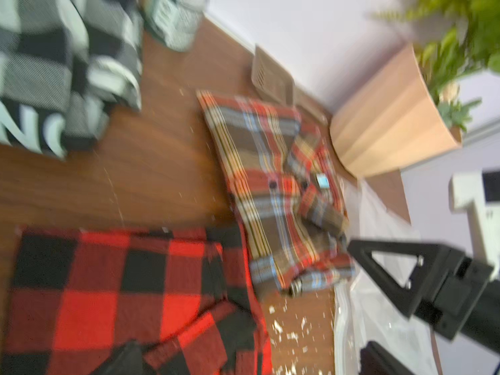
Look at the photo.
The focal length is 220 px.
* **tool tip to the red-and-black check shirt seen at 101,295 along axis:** 6.8 centimeters
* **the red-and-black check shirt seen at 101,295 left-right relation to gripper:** left
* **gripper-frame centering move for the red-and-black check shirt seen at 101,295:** left by 11.8 centimeters, then down by 5.3 centimeters
